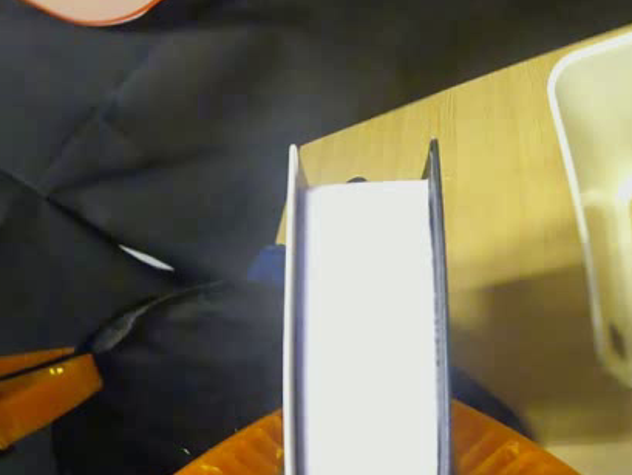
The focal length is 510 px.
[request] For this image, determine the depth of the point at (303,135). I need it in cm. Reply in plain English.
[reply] The point at (303,135) is at a depth of 79.7 centimetres.
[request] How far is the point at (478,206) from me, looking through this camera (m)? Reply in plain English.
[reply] Along the camera's viewing axis, the point at (478,206) is 0.550 metres out.
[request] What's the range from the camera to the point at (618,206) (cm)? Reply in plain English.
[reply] From where the picture was taken, the point at (618,206) is about 41.2 centimetres away.
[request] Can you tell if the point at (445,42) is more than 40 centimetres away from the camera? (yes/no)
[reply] yes
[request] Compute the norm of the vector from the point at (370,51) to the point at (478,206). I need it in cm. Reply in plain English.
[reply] A string stretched from the point at (370,51) to the point at (478,206) would measure 25.5 centimetres.
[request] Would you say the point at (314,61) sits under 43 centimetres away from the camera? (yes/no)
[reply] no
